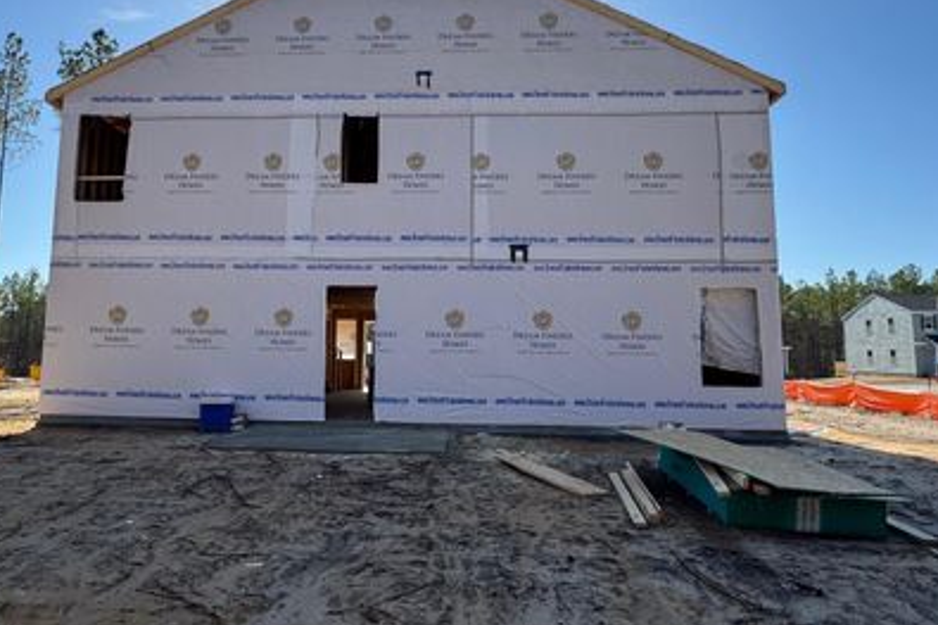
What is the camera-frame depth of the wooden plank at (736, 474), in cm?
594.1
